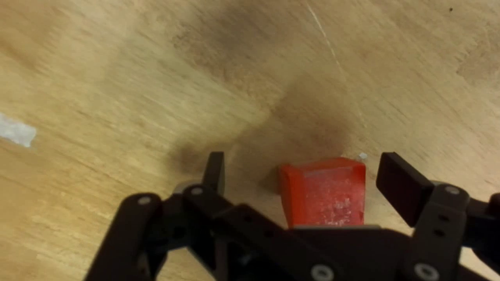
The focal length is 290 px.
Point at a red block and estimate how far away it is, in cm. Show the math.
Location: (325, 191)
Endpoints: (279, 193), (365, 190)
Span in pixels = √((365 − 279)² + (193 − 190)²) = 86 px
True span ≈ 4.7 cm
Distance from the camera = focal length × true span / span in pixels = 290 × 4.7 / 86 = 15.8 cm
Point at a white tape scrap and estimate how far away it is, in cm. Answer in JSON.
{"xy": [16, 130], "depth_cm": 15.8}
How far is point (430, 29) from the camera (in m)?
0.158
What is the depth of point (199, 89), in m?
0.157
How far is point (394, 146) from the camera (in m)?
0.176
